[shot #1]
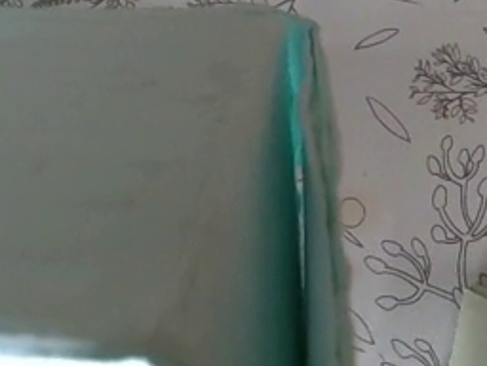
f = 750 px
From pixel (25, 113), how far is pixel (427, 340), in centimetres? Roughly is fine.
About 12 cm.
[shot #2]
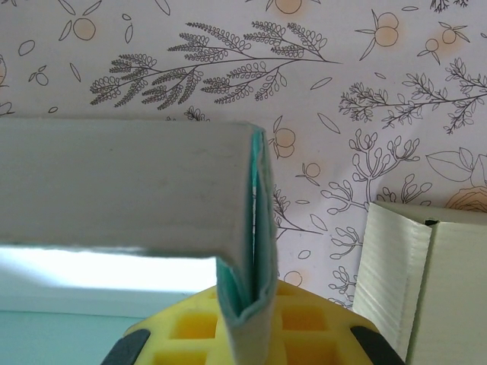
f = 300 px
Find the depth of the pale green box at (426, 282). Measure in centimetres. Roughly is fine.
About 11 cm.
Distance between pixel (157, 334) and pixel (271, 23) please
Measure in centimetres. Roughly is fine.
About 13 cm.
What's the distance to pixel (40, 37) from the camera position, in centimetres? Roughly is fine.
About 13 cm.
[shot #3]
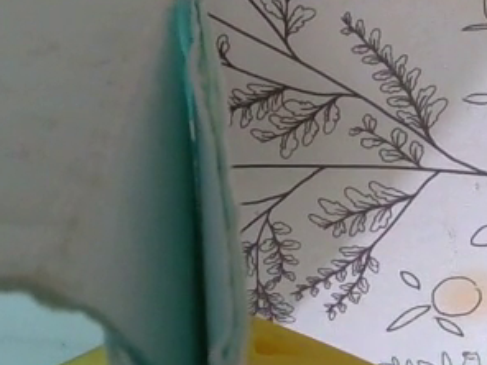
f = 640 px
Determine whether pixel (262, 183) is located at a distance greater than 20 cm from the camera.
No.
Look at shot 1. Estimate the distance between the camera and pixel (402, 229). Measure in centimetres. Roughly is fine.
About 17 cm.
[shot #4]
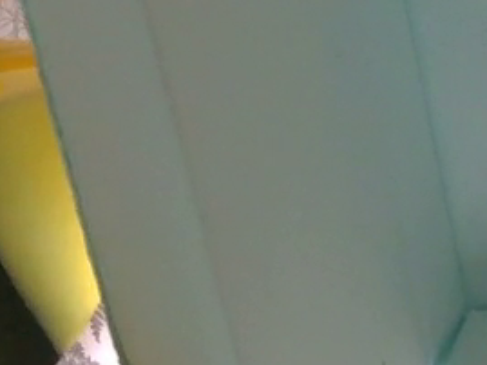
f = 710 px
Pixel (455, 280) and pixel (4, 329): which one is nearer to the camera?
Pixel (4, 329).
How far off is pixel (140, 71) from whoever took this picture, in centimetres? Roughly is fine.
About 10 cm.
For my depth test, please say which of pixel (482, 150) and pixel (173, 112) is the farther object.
Pixel (482, 150).
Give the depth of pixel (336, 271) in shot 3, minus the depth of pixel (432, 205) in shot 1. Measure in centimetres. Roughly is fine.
-4 cm.
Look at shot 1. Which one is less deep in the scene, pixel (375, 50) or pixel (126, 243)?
Pixel (126, 243).
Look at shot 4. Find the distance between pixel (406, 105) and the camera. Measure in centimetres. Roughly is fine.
About 21 cm.
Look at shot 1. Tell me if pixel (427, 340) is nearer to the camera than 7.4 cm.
No.
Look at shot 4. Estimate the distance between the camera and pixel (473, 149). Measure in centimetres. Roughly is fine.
About 23 cm.
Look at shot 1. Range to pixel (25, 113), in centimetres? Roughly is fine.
About 7 cm.
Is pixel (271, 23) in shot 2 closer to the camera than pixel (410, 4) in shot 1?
Yes.
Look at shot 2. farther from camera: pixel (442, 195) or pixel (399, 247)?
Pixel (442, 195).
